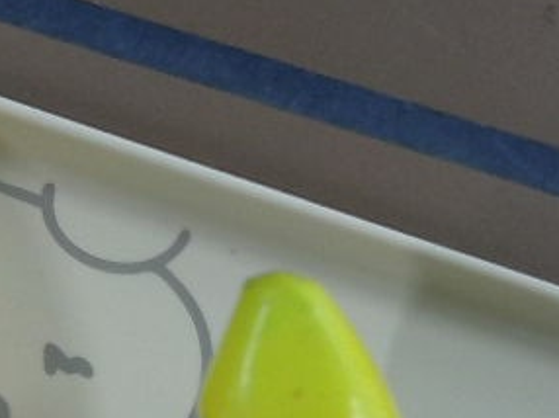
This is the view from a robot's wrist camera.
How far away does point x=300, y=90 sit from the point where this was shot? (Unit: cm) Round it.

about 19 centimeters

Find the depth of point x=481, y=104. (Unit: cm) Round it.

about 19 centimeters

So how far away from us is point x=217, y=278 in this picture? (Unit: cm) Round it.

about 18 centimeters

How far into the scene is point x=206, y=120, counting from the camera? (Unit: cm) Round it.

about 19 centimeters

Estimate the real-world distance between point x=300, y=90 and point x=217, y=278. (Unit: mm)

about 43 millimeters

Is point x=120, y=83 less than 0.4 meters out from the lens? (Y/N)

Y

